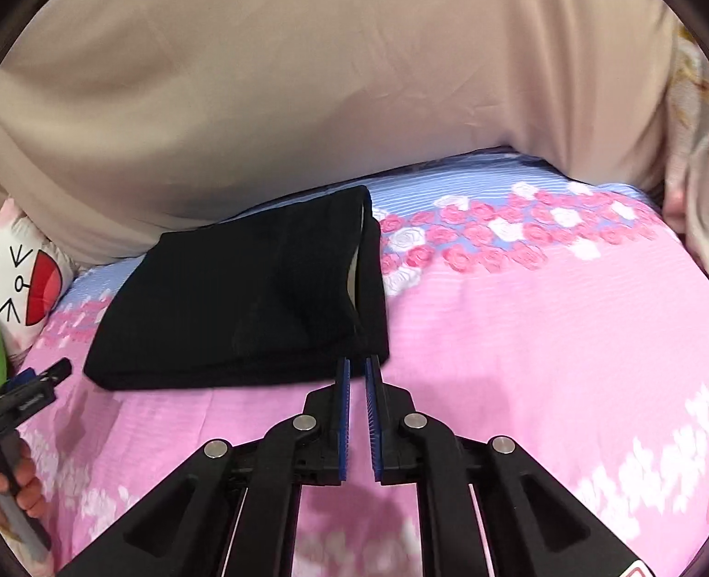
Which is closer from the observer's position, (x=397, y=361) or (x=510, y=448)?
(x=510, y=448)

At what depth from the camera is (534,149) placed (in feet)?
0.94

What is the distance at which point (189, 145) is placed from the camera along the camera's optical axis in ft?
0.79

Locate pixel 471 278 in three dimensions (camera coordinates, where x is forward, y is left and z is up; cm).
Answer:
(21.4, -9.4, 0.8)

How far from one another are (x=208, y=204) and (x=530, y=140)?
0.43 meters

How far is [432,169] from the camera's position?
33.6 centimetres

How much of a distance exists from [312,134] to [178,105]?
0.497 feet

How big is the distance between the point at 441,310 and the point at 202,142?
288 mm

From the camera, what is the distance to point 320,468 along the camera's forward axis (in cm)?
6.5

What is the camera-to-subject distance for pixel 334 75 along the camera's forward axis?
210mm

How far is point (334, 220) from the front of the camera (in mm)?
222

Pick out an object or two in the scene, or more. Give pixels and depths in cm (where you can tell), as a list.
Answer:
- pants (243, 300): 18.8 cm
- floral cloth (694, 147)

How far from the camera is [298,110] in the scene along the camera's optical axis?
23.6 cm

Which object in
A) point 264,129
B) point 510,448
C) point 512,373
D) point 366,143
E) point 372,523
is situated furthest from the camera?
point 366,143

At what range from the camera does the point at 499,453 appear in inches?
2.39

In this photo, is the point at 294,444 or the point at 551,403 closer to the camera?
the point at 294,444

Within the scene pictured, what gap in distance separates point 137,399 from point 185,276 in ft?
0.42

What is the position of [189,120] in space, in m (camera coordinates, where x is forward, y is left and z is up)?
(0.219, 0.171, 0.176)
